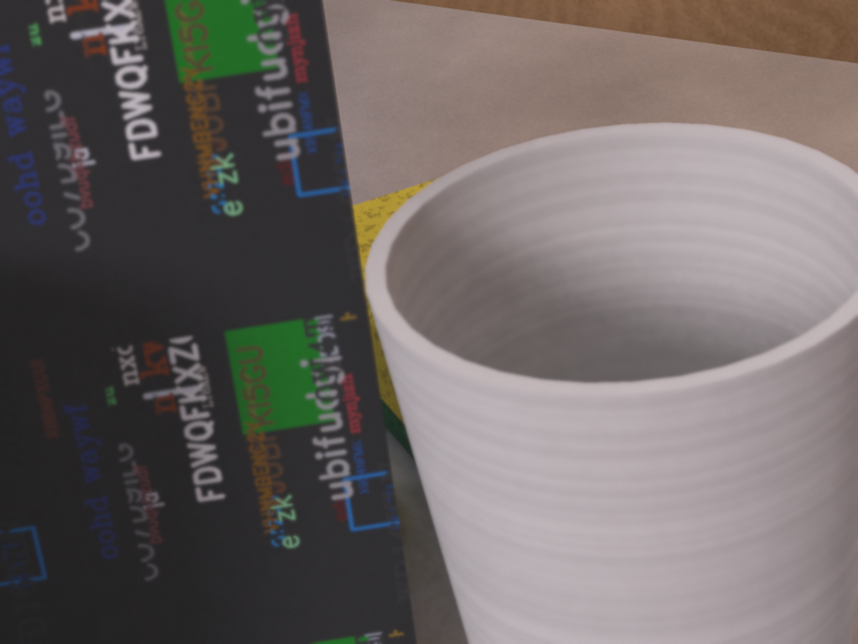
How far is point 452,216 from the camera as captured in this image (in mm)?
422

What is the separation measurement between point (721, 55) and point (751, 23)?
19.3cm

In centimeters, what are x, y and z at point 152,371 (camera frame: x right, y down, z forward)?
(-4.4, 0.8, 42.5)

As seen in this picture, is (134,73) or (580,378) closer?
(134,73)

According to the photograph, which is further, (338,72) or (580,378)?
(338,72)

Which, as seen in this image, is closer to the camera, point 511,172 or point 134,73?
point 134,73

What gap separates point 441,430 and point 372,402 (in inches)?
1.86

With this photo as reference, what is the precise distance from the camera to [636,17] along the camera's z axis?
2.876ft

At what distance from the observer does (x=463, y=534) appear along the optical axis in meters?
0.399

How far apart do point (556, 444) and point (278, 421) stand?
0.073m

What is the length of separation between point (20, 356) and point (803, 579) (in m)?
0.126

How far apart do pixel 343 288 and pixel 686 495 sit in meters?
0.073

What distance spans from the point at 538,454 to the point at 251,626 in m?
0.095

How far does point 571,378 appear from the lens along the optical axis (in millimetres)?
444

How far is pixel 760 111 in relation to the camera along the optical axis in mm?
639

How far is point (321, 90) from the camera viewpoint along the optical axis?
1.320 feet

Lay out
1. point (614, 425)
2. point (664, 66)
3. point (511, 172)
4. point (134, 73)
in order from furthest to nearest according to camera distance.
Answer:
1. point (664, 66)
2. point (511, 172)
3. point (134, 73)
4. point (614, 425)

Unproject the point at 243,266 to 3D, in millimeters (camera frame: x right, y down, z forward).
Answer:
(-29, -9, 417)

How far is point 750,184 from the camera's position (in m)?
0.424

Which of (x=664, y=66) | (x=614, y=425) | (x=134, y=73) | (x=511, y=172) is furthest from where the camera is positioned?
(x=664, y=66)

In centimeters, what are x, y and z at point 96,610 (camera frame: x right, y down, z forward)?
(-5.5, 4.8, 44.7)

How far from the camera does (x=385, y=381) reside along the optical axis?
531 mm

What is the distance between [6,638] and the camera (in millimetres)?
448
